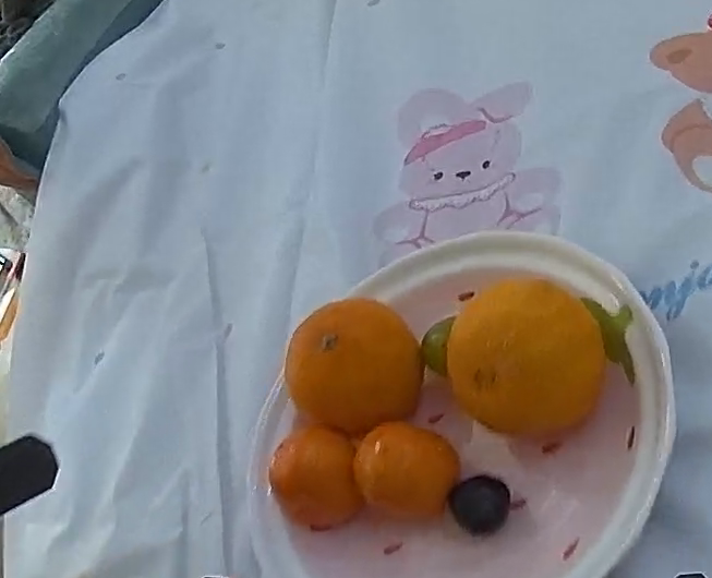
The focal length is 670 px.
Tell me how far it is between the spot at x=305, y=498 and the spot at x=653, y=152.
A. 22.9 centimetres
B. 13.3 centimetres
C. 7.7 centimetres
D. 4.5 centimetres
A.
Is the spot at x=305, y=498 set back farther from the camera than the spot at x=76, y=503?
A. Yes
B. No
B.
Which of the spot at x=616, y=149 and the spot at x=104, y=131 is at the front, depth-wise?
A. the spot at x=616, y=149
B. the spot at x=104, y=131
A.
Distance from camera: which is greater, the spot at x=73, y=544 or the spot at x=653, y=152?
A. the spot at x=653, y=152
B. the spot at x=73, y=544
B.
